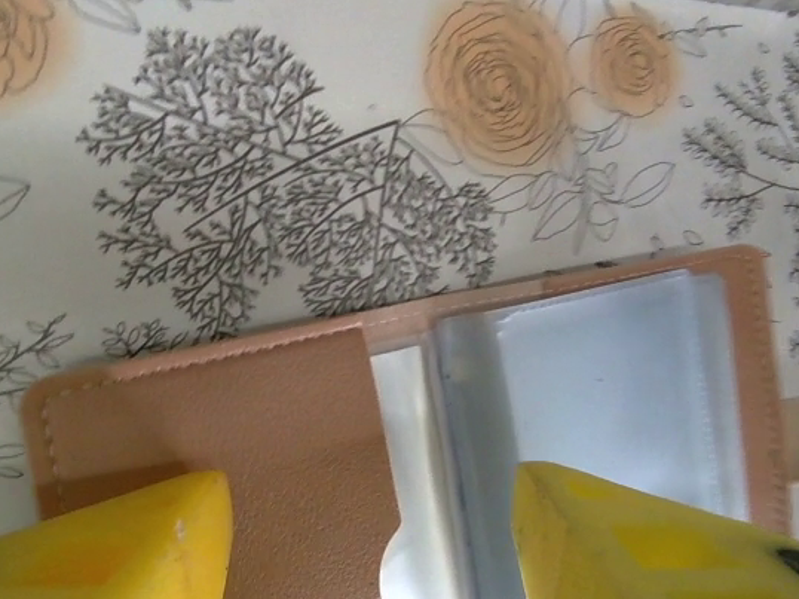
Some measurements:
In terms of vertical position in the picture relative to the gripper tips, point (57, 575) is further down.
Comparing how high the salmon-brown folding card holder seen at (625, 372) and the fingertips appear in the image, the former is higher.
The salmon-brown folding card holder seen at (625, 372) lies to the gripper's right.
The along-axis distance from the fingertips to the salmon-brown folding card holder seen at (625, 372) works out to 4cm.
